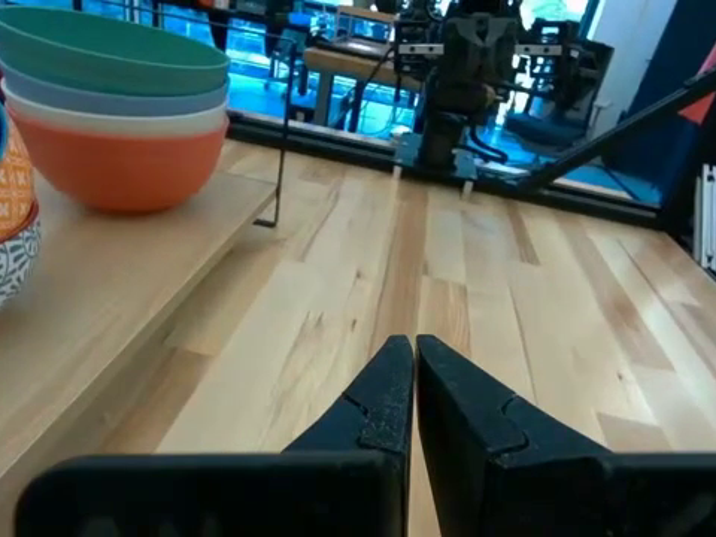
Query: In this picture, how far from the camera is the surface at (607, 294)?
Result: around 508 mm
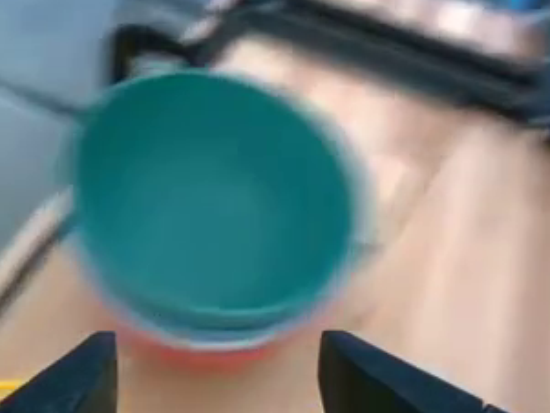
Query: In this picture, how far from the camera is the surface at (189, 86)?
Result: around 322 mm
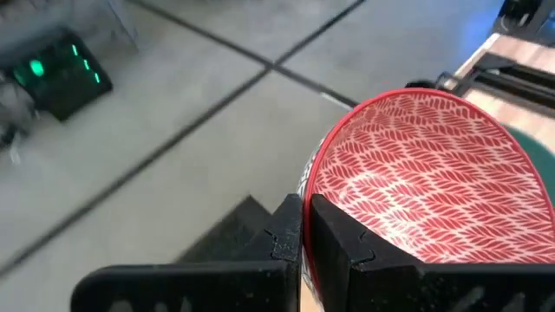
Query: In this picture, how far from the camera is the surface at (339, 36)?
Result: around 2137 mm
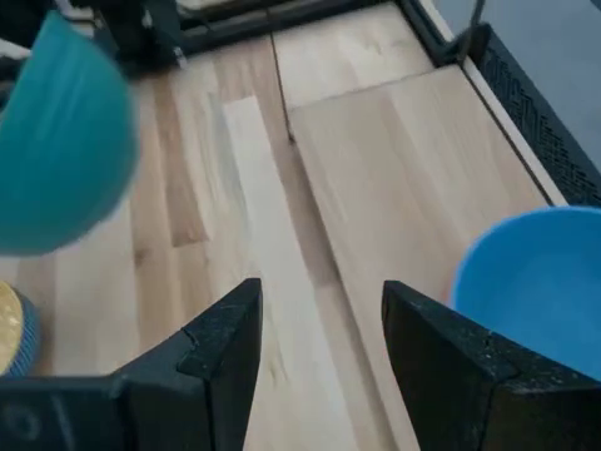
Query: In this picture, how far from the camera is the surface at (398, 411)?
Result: around 309 mm
